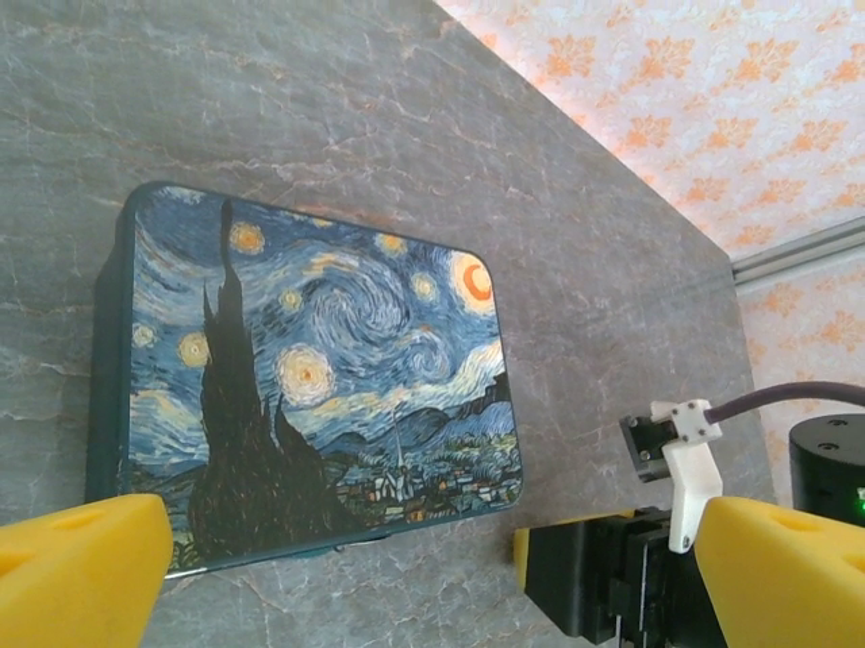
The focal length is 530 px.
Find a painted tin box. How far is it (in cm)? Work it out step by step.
Position in the image: (302, 378)
Edges: (300, 552), (317, 218)
Size in pixels = √((317 − 300)² + (552 − 218)²) = 334 px
Physical size ≈ 12.7 cm
Depth = focal length × physical size / size in pixels = 530 × 12.7 / 334 = 20.2 cm
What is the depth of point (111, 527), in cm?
7.9
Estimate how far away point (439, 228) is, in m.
0.382
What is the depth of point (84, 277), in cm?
22.6
